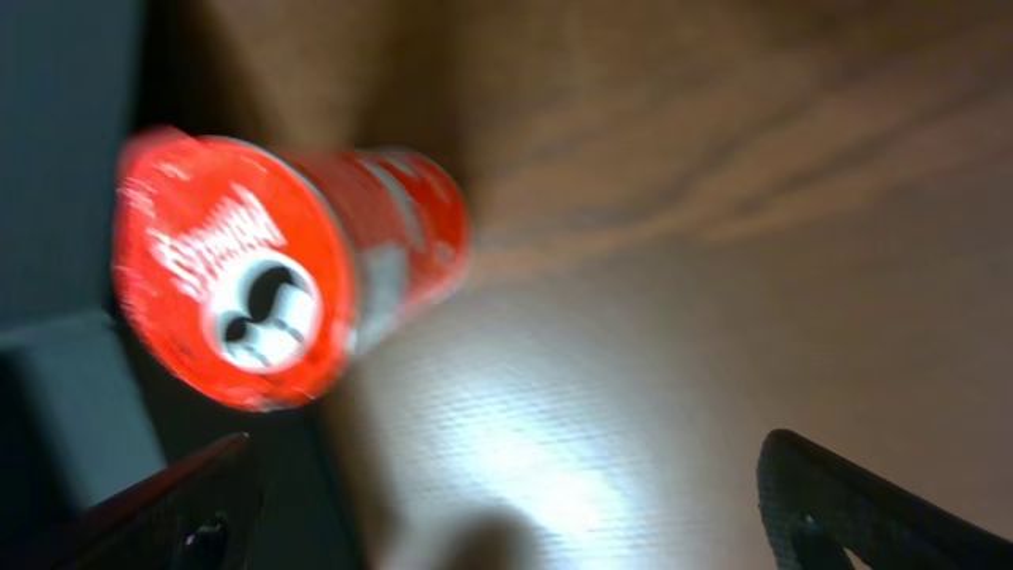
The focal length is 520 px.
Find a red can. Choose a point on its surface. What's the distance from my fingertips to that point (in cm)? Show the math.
Where the fingertips would meet: pixel (500, 471), depth ~ 9.5 cm
Red can: pixel (290, 247), depth ~ 12.9 cm
Ahead = object depth - fingertip depth = 12.9 - 9.5 = 3.4 cm
Right of the fingertips ~ -5.3 cm
Down from the fingertips ~ -4.4 cm
Straight-line distance = sqrt(ahead**2 + right**2 + down**2) = sqrt(3.4**2 + (-5.3)**2 + (-4.4)**2) = 7.7 cm
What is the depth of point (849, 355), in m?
0.193
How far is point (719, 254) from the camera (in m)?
0.196
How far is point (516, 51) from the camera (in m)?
0.197
